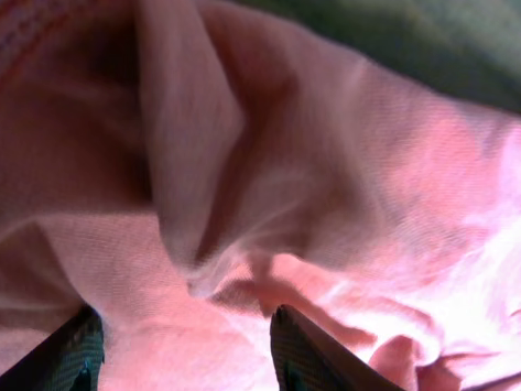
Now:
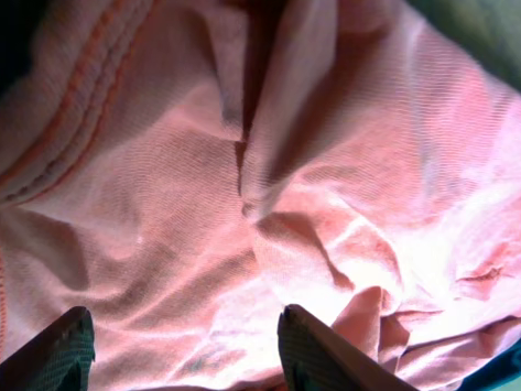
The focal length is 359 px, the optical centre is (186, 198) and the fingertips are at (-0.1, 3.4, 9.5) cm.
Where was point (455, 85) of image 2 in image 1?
[420, 128]
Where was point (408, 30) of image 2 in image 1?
[339, 75]
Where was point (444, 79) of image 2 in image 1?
[404, 124]
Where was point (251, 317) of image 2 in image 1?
[253, 386]
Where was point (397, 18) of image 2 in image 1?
[308, 67]
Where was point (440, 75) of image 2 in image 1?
[397, 120]
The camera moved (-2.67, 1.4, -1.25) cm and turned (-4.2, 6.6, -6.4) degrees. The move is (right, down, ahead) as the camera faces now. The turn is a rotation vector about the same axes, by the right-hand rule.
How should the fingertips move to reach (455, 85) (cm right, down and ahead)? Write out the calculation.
In image 1: (420, 128)
Lens distortion: small
Corrected for the turn = (420, 128) rotated by (4.2, -6.6, 6.4) degrees = (375, 129)
Shift in x = 375 - 455 = -80 px
Pixels from centre = 375 - 186 = 189 px
Depth = (focal length * move right - pixels from centre * move ahead) / shift = (359 * (-2.67) - 189 * (-1.25)) / (-80) = (-958.53 - (-236.25)) / (-80) = -722.28 / (-80) = 9.0 cm
Right of the camera = (x - centre x) * depth / focal length = (455 - 186) * 9.0 / 359 = 6.7 cm
Down from the camera = (y - centre y) * depth / focal length = (85 - 198) * 9.0 / 359 = -2.8 cm
From the fingertips = (right, down, depth) - fingertips = (6.7, -2.8, 9.0) - (-0.1, 3.4, 9.5) = (6.8, -6.2, -0.5) cm
Would the fingertips close on that exact spot? no
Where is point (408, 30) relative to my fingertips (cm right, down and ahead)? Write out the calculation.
In image 1: (339, 75)
Lens distortion: small
Corrected for the turn = (339, 75) rotated by (4.2, -6.6, 6.4) degrees = (309, 66)
Shift in x = 309 - 408 = -99 px
Pixels from centre = 309 - 186 = 123 px
Depth = (focal length * move right - pixels from centre * move ahead) / shift = (359 * (-2.67) - 123 * (-1.25)) / (-99) = (-958.53 - (-153.75)) / (-99) = -804.78 / (-99) = 8.1 cm
Right of the camera = (x - centre x) * depth / focal length = (408 - 186) * 8.1 / 359 = 5.0 cm
Down from the camera = (y - centre y) * depth / focal length = (30 - 198) * 8.1 / 359 = -3.8 cm
From the fingertips = (right, down, depth) - fingertips = (5.0, -3.8, 8.1) - (-0.1, 3.4, 9.5) = (5.1, -7.2, -1.4) cm
Would the fingertips close on that exact spot? no
